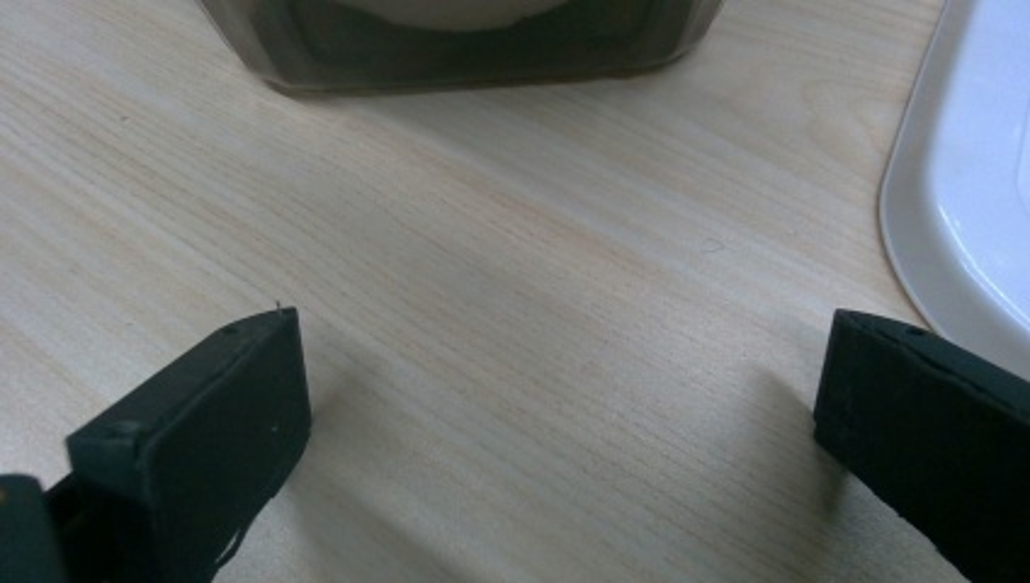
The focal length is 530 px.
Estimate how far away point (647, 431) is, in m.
0.097
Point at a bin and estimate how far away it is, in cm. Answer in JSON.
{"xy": [474, 57], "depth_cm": 12.4}
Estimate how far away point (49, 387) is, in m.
0.100
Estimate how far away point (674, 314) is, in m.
0.107
